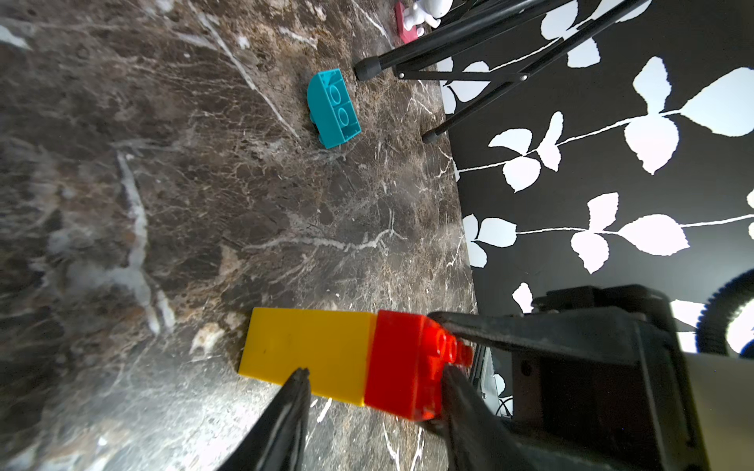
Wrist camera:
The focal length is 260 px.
Given the wrist camera frame, should the end effector be moved up or down to point directly at the teal brick at <333, 108>? up
In which direction and by how much should the end effector translate sideways to align with the yellow brick at <309, 350>? Answer in mm. Count left as positive. 26
Measured only along the gripper's pointing direction, how far away from the fingertips is the teal brick at <333, 108>? Answer in mm. 166
how far sideways is the teal brick at <333, 108> from the tool tip
Answer in mm. Positive means left. 29
